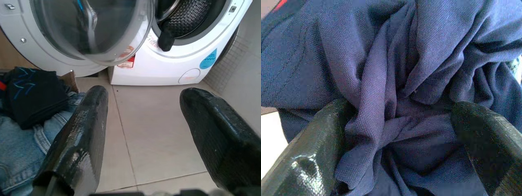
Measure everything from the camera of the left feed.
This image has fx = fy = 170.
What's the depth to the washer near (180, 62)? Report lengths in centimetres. 77.9 centimetres
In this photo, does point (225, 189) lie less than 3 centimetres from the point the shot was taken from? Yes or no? no
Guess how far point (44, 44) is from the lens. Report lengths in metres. 0.387 metres
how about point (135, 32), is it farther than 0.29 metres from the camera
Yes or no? yes
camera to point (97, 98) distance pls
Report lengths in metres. 0.078 metres
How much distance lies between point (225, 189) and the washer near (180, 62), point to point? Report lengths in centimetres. 76.6 centimetres
